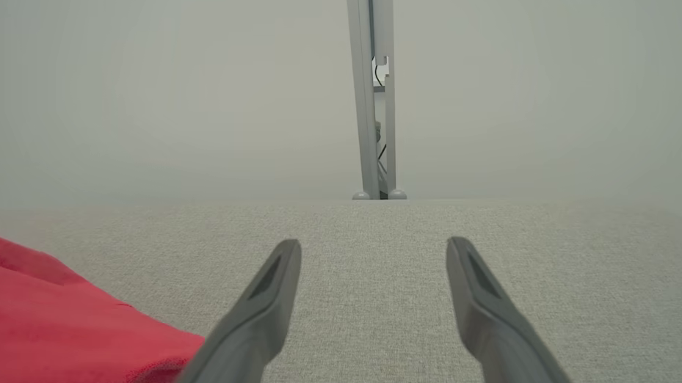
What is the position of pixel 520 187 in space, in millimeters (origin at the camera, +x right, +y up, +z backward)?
(366, 9, -717)

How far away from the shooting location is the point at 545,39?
23.53 inches

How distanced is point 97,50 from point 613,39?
2.986ft

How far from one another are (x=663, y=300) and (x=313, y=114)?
596 millimetres

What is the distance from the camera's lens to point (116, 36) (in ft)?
2.267

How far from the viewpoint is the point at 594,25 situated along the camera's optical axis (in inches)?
22.68

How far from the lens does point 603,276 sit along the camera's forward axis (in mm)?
285

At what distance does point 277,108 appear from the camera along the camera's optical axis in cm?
71.5

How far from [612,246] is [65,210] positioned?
2.215ft

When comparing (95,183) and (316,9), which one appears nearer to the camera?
(316,9)

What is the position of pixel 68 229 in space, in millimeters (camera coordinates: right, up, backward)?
(-333, -47, -459)

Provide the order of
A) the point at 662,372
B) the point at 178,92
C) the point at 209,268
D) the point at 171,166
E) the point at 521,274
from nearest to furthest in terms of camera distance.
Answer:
the point at 662,372
the point at 521,274
the point at 209,268
the point at 178,92
the point at 171,166

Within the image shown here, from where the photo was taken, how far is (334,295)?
0.949 ft

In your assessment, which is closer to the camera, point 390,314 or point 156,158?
point 390,314

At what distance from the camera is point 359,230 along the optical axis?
38.7 cm

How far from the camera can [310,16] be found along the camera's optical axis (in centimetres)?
63.9

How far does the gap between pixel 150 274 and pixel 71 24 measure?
59.9cm

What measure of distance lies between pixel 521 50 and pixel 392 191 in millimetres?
352

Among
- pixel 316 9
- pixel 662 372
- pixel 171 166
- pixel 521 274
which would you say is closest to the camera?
pixel 662 372

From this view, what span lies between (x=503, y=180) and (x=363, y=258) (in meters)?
0.502

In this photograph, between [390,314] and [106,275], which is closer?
[390,314]

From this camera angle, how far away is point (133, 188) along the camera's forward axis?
83.1 centimetres

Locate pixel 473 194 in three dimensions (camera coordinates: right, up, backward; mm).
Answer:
(278, -7, -742)
